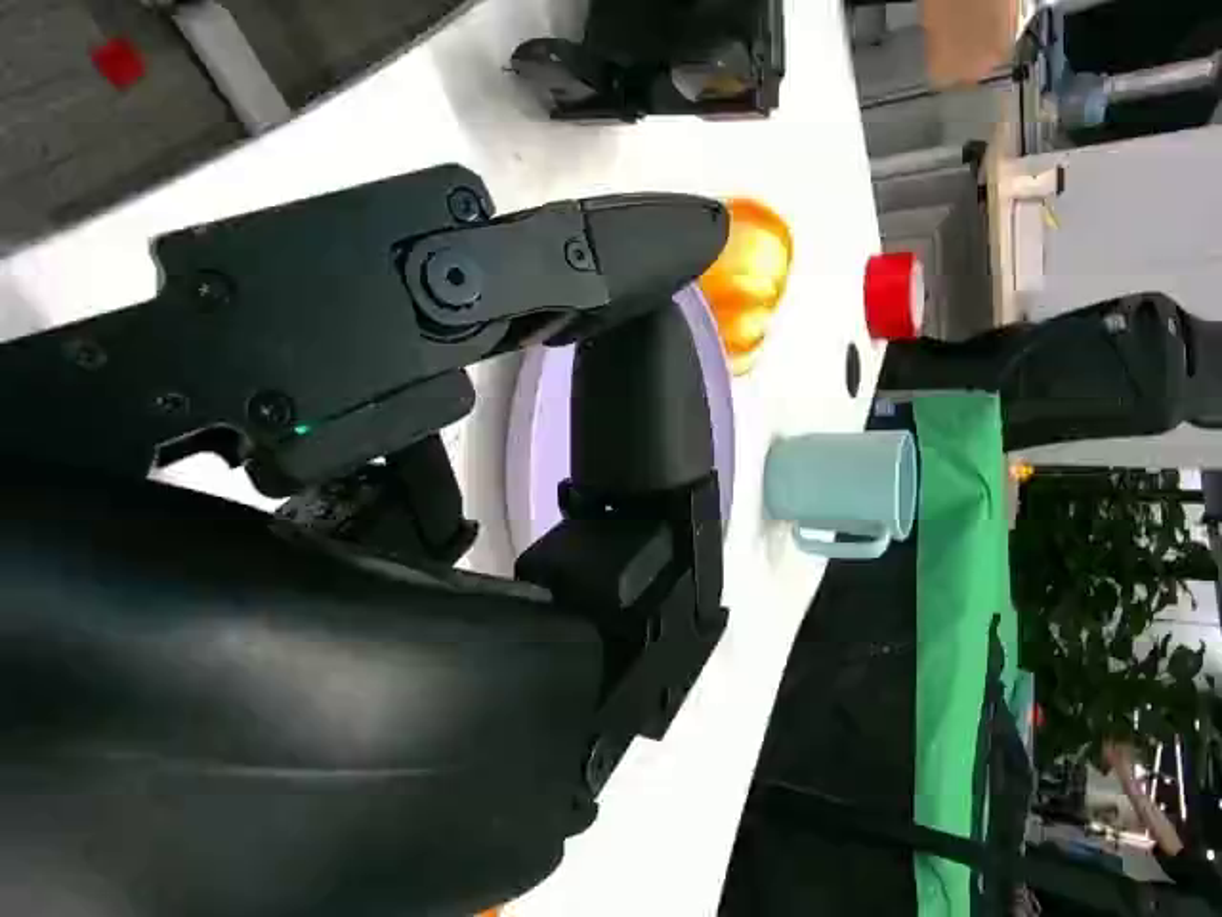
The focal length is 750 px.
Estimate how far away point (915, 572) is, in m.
1.01
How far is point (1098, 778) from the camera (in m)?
4.04
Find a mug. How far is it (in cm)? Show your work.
Position in the image: (842, 488)
Opposite edges: (764, 494), (915, 494)
Size in the image = 915 - 764 = 151 px
Actual size ≈ 11.1 cm
Depth = focal length * actual size / size in the image = 750 * 11.1 / 151 = 55.1 cm
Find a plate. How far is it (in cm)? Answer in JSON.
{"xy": [554, 409], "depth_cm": 30.8}
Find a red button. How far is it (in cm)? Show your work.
Position in the image: (892, 297)
Opposite edges: (893, 253), (893, 341)
Size in the image = 341 - 253 = 88 px
Actual size ≈ 9.4 cm
Depth = focal length * actual size / size in the image = 750 * 9.4 / 88 = 80.1 cm
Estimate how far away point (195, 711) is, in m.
0.05
